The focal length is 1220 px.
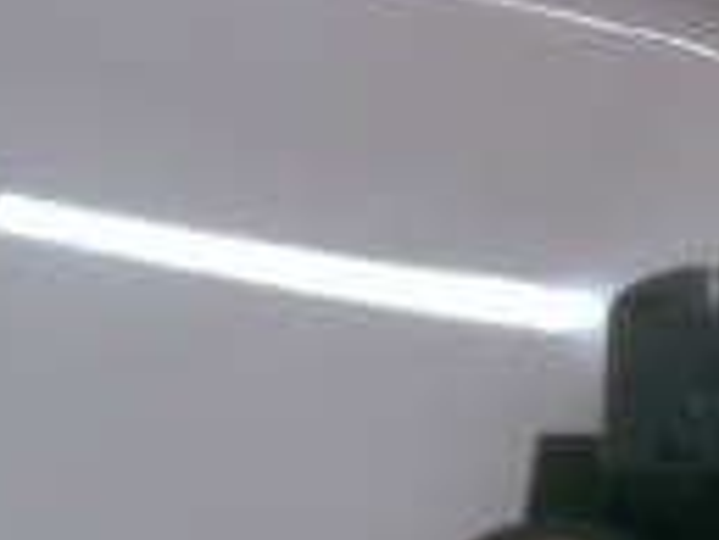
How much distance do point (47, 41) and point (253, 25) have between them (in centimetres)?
3.3

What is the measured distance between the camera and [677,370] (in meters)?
0.088

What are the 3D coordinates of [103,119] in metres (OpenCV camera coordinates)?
(-0.037, -0.023, 0.196)

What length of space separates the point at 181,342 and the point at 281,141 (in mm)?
32

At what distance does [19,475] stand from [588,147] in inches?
3.59

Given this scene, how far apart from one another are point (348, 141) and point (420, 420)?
43 mm

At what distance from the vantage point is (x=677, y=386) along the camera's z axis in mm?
86

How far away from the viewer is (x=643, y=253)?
16.1 centimetres

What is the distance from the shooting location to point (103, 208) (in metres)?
0.192

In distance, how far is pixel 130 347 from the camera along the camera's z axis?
0.185 meters

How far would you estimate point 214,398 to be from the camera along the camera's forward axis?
17.8cm

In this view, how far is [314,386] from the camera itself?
0.174 m

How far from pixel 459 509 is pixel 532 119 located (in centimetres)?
5.6

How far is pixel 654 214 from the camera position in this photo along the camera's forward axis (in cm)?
16.3

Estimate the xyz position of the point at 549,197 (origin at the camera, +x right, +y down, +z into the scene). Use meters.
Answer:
(0.027, -0.010, 0.170)

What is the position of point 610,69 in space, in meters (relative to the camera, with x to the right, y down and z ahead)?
(0.036, -0.029, 0.170)

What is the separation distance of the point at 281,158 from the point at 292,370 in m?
0.032

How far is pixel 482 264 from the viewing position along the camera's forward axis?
0.171 meters
